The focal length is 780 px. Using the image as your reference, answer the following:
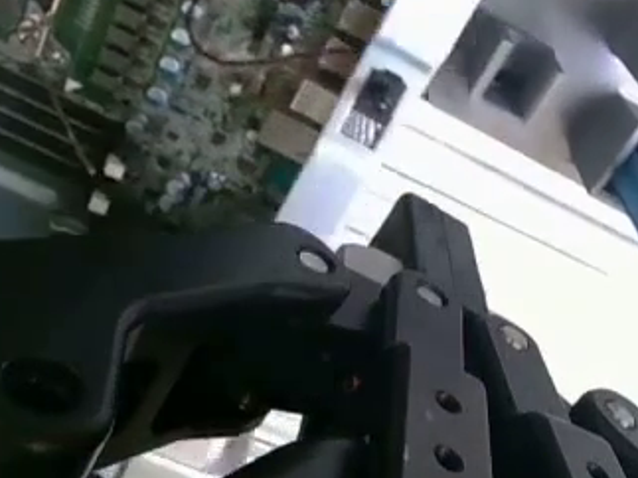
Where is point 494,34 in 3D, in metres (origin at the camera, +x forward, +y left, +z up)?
(0.320, -0.073, 0.084)

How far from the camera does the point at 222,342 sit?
0.102 metres

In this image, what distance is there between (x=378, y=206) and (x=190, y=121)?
0.101m

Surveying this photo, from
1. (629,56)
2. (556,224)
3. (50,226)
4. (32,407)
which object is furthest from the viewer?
(556,224)

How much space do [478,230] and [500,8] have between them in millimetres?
112

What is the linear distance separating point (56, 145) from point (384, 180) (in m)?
0.153

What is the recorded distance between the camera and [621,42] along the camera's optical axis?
1.090 feet

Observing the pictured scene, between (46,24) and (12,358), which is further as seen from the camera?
(46,24)

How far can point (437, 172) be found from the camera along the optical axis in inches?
15.04

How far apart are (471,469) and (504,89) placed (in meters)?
0.268

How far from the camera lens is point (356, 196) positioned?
20.4 centimetres

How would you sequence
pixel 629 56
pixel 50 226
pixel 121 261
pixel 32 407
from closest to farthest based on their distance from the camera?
1. pixel 32 407
2. pixel 121 261
3. pixel 629 56
4. pixel 50 226

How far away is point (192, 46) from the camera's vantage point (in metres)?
0.340

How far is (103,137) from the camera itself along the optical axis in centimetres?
36.4

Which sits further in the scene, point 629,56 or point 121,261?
point 629,56

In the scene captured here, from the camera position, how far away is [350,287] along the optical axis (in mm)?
119

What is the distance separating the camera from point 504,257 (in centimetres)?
40.2

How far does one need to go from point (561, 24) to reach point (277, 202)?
0.493 feet

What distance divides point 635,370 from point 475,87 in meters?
0.215

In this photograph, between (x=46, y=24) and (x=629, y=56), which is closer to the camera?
(x=629, y=56)

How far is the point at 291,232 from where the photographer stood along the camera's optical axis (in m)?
0.116

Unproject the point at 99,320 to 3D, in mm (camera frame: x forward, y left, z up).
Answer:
(83, 22, -9)

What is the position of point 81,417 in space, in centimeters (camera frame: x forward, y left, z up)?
(7.1, 2.1, -1.6)
